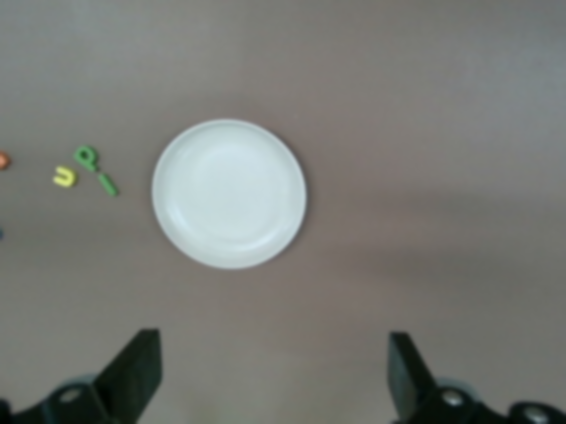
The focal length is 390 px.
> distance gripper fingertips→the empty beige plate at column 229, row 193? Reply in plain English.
Distance from the fingertips to the empty beige plate at column 229, row 193: 14.8 inches.
